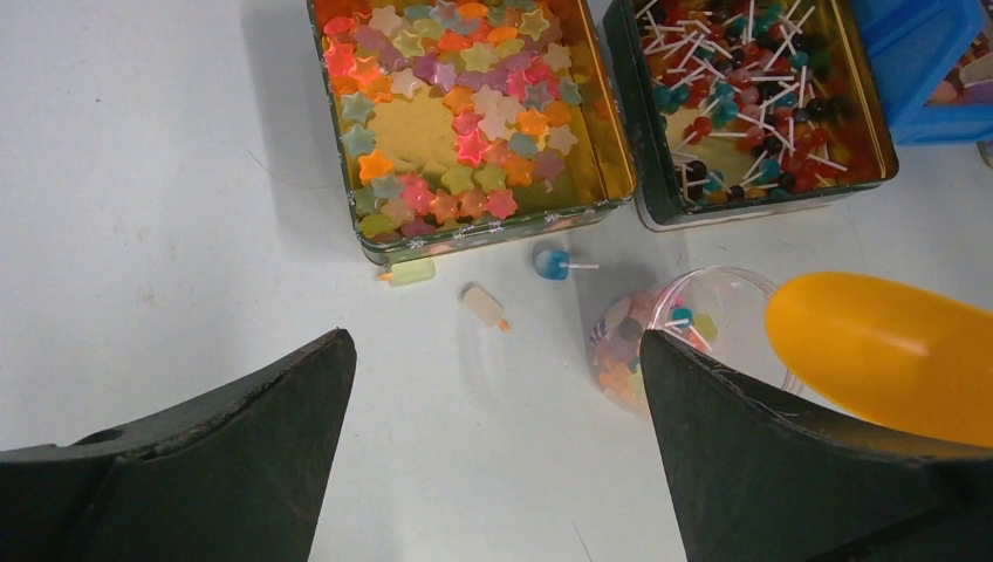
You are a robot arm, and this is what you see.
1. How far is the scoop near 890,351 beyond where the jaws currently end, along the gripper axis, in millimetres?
Counting only the direction the gripper points, the scoop near 890,351 is ahead of the jaw tips by 27 millimetres.
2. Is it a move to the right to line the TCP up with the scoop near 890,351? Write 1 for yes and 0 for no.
1
